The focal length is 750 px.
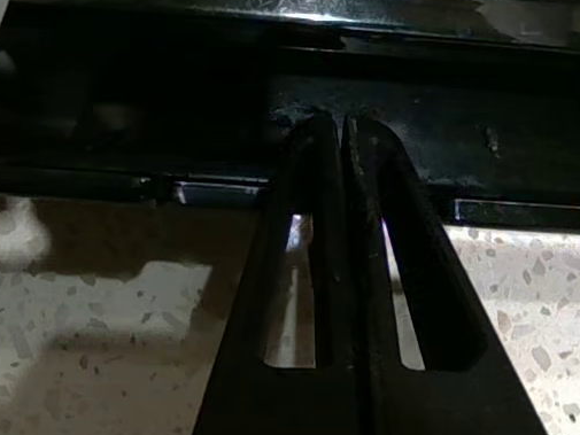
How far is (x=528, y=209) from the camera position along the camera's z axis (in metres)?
0.116

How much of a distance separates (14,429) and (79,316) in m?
0.027

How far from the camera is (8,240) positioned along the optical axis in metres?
0.161

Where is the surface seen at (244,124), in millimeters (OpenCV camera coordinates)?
(-10, -19, 153)

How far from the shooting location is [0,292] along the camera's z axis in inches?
6.35

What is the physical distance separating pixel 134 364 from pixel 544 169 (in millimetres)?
98

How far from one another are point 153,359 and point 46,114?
57mm

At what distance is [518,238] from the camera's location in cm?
17.4

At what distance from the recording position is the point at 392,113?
0.515ft

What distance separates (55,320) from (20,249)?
0.017 metres

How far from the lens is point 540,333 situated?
0.174m

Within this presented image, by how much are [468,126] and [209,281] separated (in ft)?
0.214

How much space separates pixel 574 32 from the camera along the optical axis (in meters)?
0.106

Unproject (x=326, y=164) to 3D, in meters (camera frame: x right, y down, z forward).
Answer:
(0.006, -0.008, 0.118)

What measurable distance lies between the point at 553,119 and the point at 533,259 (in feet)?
0.111

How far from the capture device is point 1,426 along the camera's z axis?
161 millimetres

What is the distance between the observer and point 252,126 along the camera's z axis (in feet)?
0.503

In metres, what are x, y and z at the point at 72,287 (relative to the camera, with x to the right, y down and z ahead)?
(-0.047, 0.015, 0.163)

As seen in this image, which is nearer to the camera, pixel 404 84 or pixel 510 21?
pixel 510 21

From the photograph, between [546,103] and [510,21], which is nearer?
[510,21]
